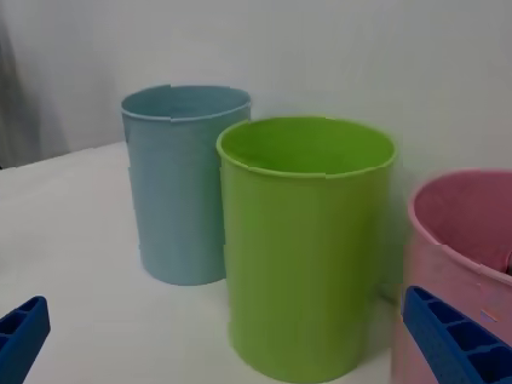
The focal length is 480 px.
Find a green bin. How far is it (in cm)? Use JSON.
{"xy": [304, 219], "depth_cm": 38.4}
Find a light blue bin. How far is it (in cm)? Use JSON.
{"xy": [174, 179], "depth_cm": 54.8}
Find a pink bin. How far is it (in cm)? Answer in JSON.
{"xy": [464, 241], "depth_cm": 37.8}
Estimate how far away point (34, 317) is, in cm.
13.2
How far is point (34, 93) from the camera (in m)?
1.705
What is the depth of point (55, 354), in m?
0.496
